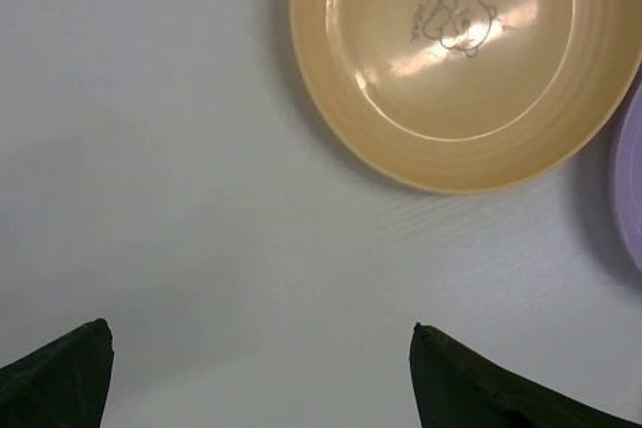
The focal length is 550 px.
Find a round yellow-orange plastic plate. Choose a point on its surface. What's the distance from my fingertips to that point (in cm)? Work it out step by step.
Where the fingertips would meet: at (264, 338), depth ≈ 14.9 cm
Round yellow-orange plastic plate: at (467, 60), depth ≈ 30.8 cm
Ahead = object depth - fingertip depth = 30.8 - 14.9 = 15.9 cm
Right of the fingertips ≈ 10.9 cm
Down from the fingertips ≈ -13.8 cm
Distance = √(ahead² + right² + down²) = √(15.9² + 10.9² + (-13.8)²) = 23.7 cm
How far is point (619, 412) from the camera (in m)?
0.380
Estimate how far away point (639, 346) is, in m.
0.368
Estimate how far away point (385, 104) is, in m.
0.308
